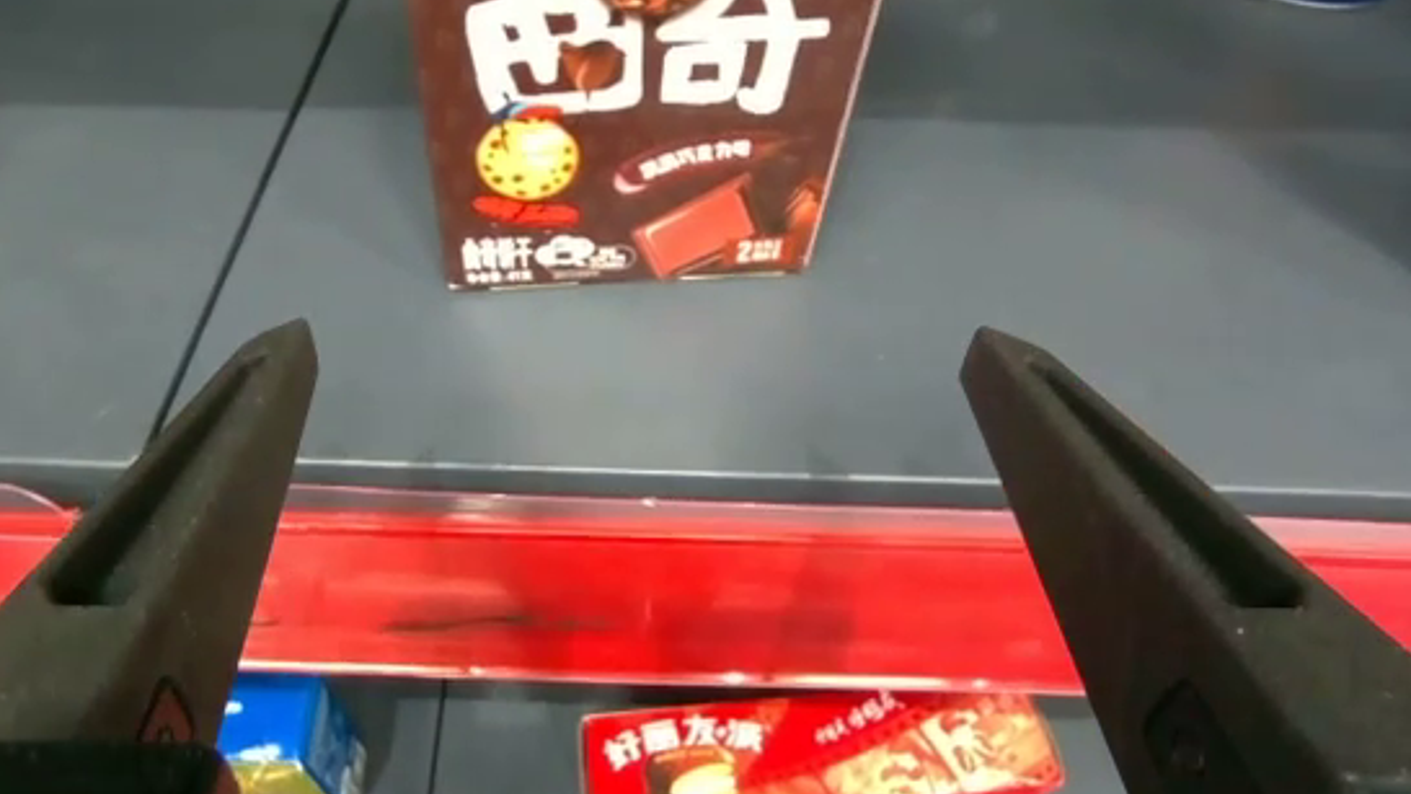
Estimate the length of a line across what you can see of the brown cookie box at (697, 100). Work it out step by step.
Real size ≈ 9.1 cm
Edges: (422, 100), (851, 100)
Size in pixels = 851 - 422 = 429 px
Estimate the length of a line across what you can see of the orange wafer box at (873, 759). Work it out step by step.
Real size ≈ 24.5 cm
Edges: (585, 759), (1058, 759)
Size in pixels = 1058 - 585 = 473 px
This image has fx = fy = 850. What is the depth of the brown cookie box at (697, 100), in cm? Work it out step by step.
Distance = focal length · real size / size in pixels = 850 · 9.1 / 429 = 18.0 cm
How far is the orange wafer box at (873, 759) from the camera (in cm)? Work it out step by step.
Distance = focal length · real size / size in pixels = 850 · 24.5 / 473 = 44.0 cm
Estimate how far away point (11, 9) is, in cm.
30.2
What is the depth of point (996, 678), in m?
0.190
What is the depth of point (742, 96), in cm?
17.7
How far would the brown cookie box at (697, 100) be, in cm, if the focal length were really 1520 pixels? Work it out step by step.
Distance = focal length · real size / size in pixels = 1520 · 9.1 / 429 = 32.2 cm
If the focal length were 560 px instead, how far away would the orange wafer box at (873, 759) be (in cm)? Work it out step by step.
Distance = focal length · real size / size in pixels = 560 · 24.5 / 473 = 29.0 cm
